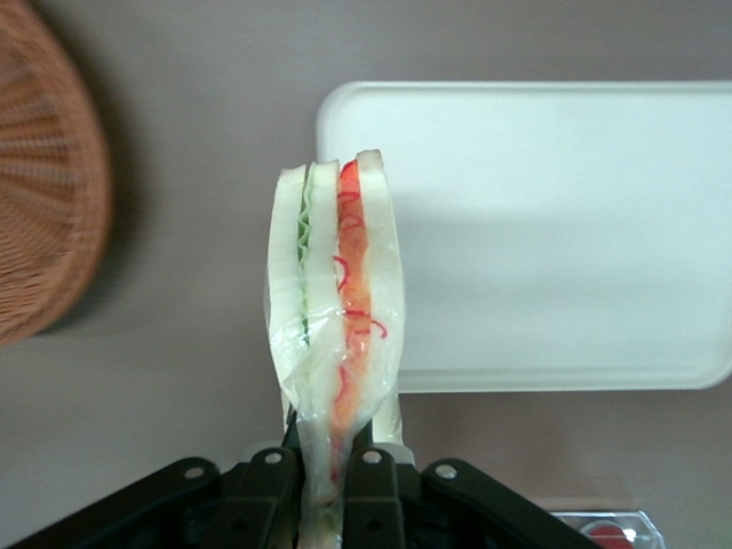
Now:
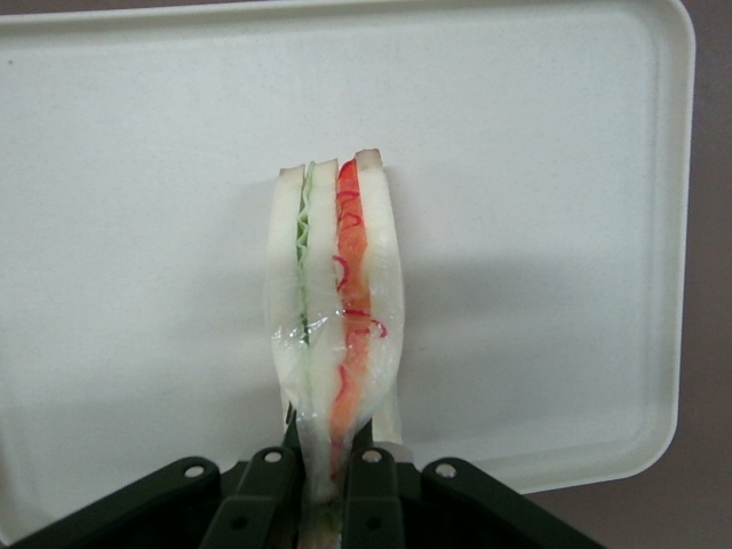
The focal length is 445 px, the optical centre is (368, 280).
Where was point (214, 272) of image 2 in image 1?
[482, 237]
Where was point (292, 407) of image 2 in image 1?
on the gripper
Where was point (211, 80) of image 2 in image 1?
[508, 123]
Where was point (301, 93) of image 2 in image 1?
[559, 136]
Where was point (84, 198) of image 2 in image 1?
[419, 185]
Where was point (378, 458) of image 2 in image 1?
on the gripper
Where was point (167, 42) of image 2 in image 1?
[489, 99]
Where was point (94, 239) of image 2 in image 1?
[419, 210]
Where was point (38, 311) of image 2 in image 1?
hidden
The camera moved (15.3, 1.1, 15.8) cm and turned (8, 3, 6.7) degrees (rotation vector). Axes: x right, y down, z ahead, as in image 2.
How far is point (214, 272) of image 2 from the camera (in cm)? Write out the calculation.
Same point in image 1: (482, 237)
Lens distortion: small
Corrected for the turn = (482, 237) rotated by (-8, -3, -6.7) degrees = (455, 288)
Shift in x = 455 - 214 = 241 px
Pixels from centre = 455 - 368 = 87 px
Depth = (focal length · move right - pixels from centre · move ahead) / shift = (445 · 15.3 - 87 · 15.8) / 241 = (6808.5 - 1374.6) / 241 = 5433.9 / 241 = 22.5 cm
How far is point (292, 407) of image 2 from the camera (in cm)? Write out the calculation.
Same point in image 1: it moves with the camera, so can't triangulate
Depth by eye ≈ 13.9 cm
